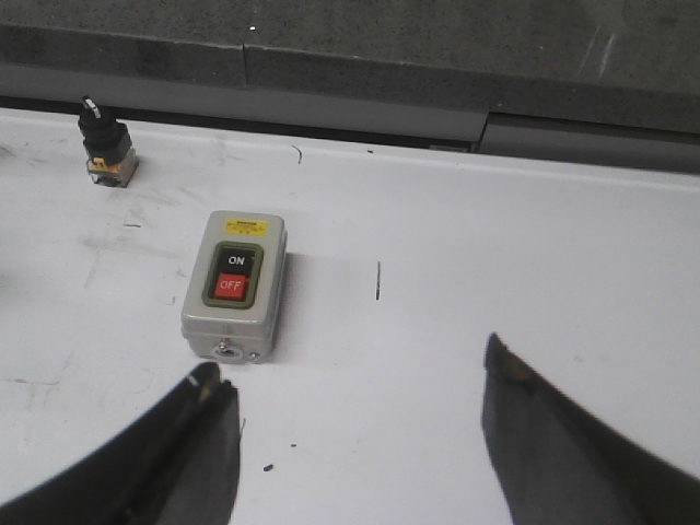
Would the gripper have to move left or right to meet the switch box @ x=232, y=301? Left
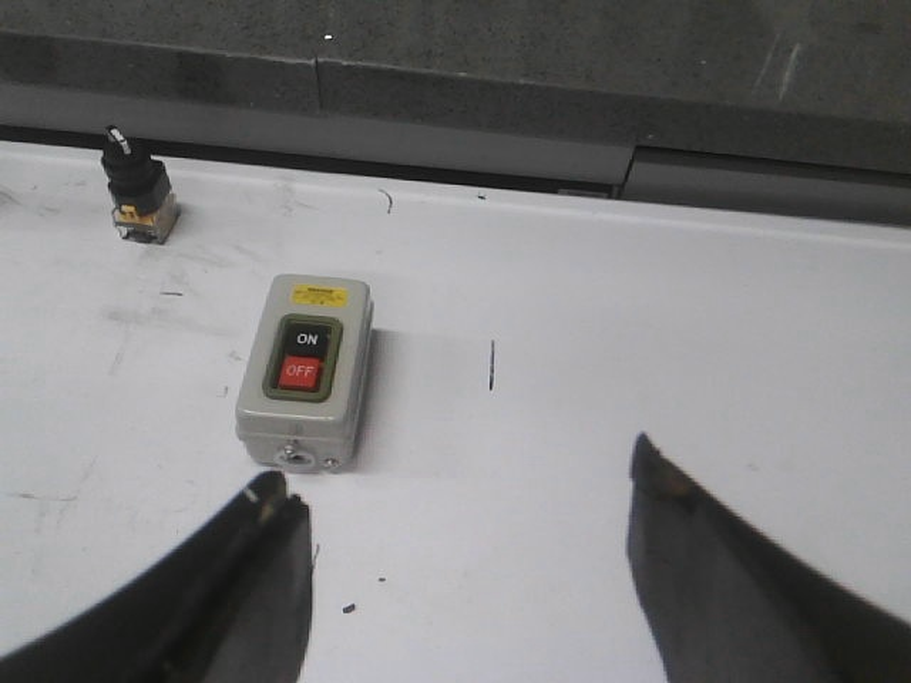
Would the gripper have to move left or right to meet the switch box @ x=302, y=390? Left
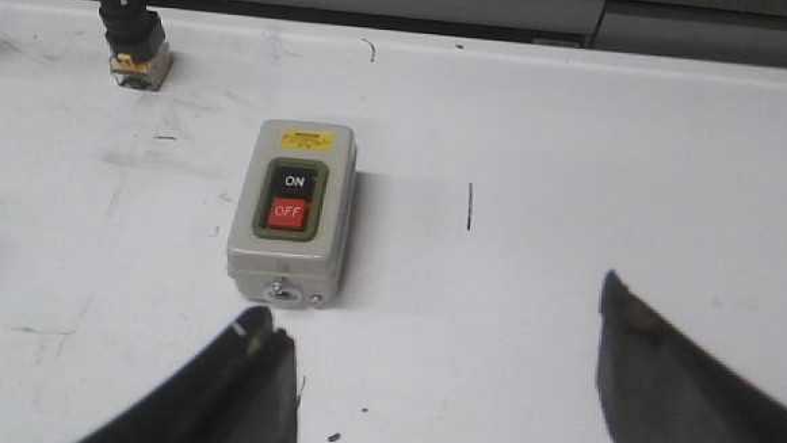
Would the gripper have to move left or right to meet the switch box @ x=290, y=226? Left
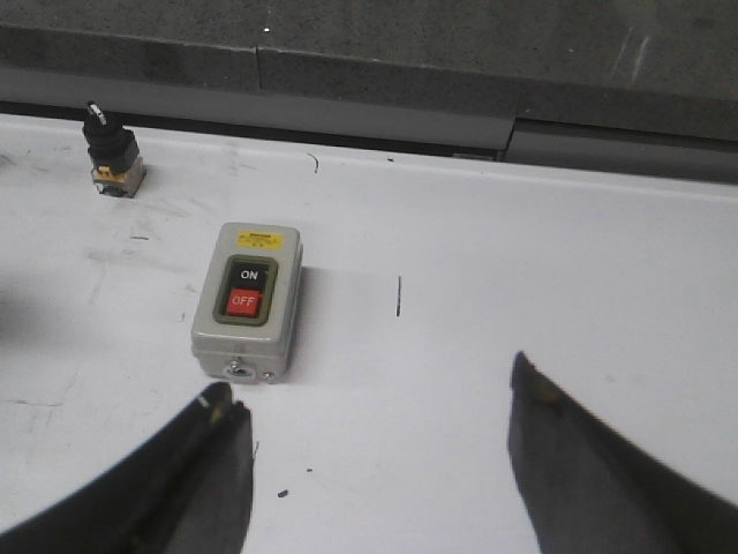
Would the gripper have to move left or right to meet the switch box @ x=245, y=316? Left
